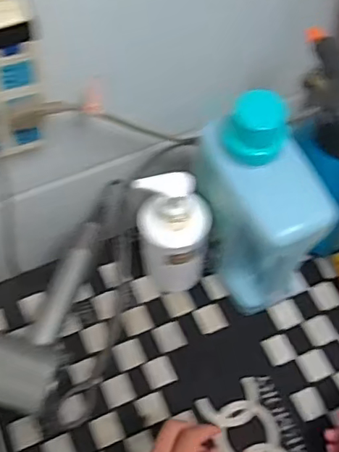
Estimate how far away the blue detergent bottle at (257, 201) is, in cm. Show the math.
Opposite edges: (205, 125), (290, 295)
Actual size ≈ 20.5 cm
Size in the image = √((290 − 205)² + (295 − 125)²) = 190 px
Focal length ≈ 540 px
Depth = focal length × actual size ÷ size in the image = 540 × 20.5 ÷ 190 = 58.3 cm
